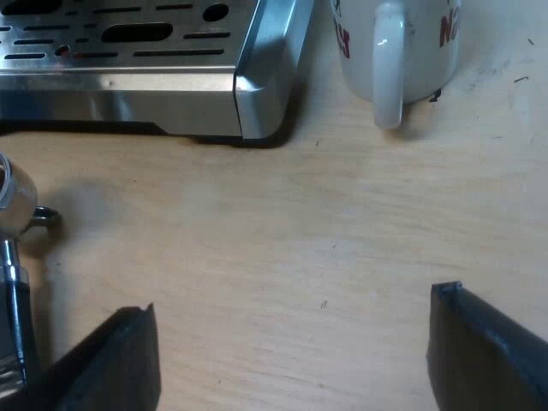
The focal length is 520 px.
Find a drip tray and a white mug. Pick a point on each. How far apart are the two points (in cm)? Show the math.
Drip tray: at (199, 68), depth ≈ 33.8 cm
White mug: at (398, 44), depth ≈ 28.2 cm
Gap in the image plane ≈ 11.6 cm
Depth gap = 33.8 − 28.2 = 5.6 cm
Total distance = √(gap in the image plane² + depth gap²) = √(11.6² + 5.6²) = 12.9 cm
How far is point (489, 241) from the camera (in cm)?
29.6
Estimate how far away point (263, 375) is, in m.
0.28
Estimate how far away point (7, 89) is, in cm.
38.1
